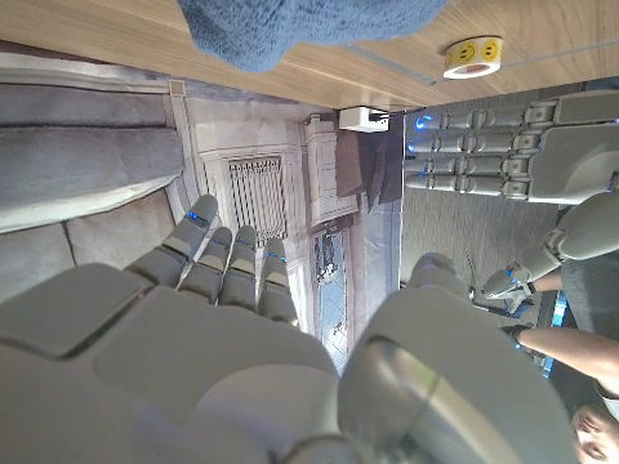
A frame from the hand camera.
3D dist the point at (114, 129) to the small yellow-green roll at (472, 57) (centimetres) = 51.1
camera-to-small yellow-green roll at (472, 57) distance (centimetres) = 38.3
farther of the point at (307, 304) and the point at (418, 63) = point at (307, 304)
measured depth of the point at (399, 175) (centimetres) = 104.0
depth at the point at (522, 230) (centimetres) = 175.8
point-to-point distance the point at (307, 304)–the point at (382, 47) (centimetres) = 57.5
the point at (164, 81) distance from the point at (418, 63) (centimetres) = 41.4
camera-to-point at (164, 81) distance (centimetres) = 47.1
